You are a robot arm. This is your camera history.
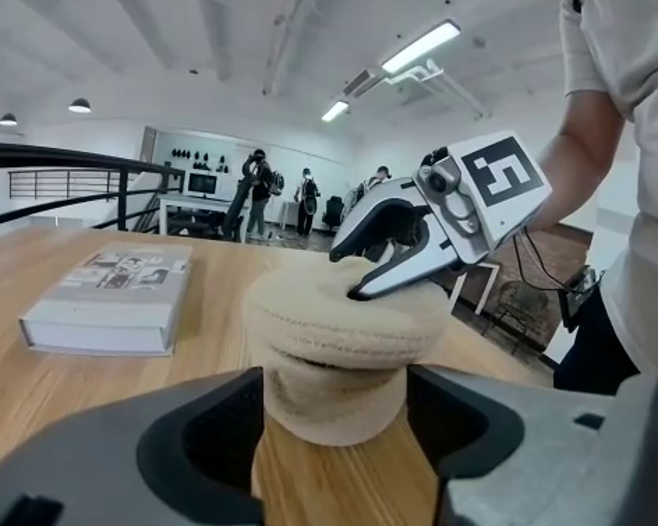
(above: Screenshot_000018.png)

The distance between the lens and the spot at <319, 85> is 3.77 m.
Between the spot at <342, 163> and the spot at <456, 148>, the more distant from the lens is the spot at <342, 163>.
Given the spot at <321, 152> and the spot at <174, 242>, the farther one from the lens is the spot at <321, 152>.
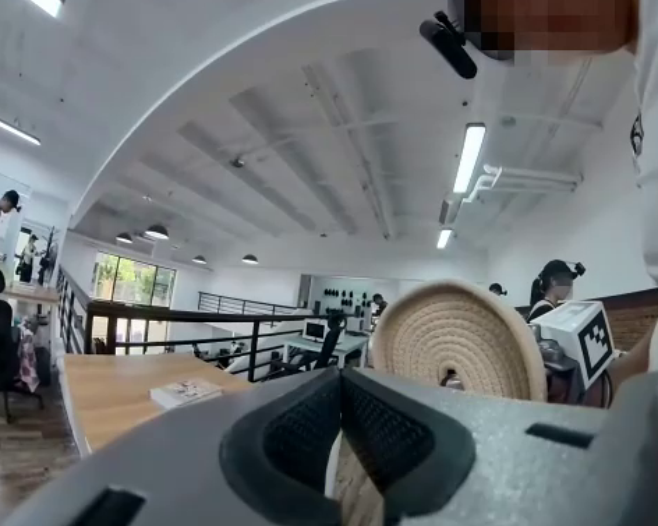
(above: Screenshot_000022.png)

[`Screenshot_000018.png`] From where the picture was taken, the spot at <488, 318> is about 2.29 m away.
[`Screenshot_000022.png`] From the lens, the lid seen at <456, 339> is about 0.15 m away.
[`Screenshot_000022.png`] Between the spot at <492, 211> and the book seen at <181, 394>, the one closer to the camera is the book seen at <181, 394>.
